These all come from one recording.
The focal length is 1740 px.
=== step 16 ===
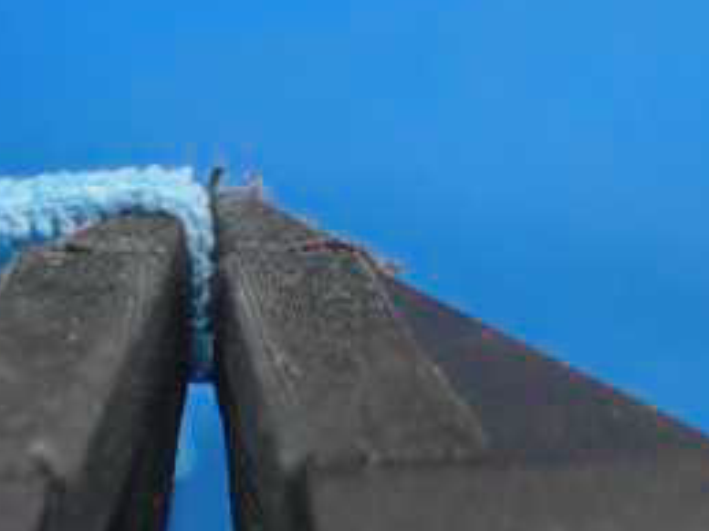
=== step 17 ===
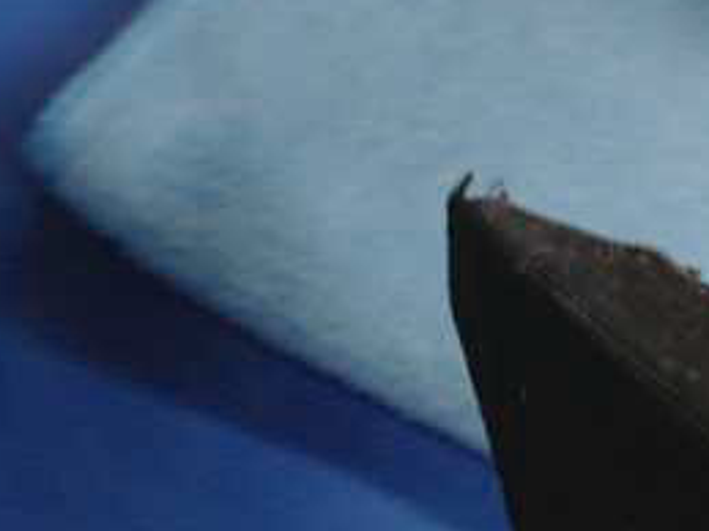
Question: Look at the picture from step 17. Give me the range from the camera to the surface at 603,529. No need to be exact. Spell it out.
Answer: Fourteen centimetres.

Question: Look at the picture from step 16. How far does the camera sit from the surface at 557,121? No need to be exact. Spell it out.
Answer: Thirty-one centimetres.

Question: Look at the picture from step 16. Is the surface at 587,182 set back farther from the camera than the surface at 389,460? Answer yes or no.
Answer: Yes.

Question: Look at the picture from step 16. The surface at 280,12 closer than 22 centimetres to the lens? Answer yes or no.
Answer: No.

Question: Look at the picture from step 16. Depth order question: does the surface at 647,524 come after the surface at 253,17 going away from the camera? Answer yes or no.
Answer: No.

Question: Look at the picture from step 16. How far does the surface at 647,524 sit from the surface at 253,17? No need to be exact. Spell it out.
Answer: Twenty-five centimetres.

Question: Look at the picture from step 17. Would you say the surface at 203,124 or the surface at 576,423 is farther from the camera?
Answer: The surface at 203,124.

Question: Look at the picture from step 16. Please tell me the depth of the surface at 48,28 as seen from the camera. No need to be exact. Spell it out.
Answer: Thirty-three centimetres.

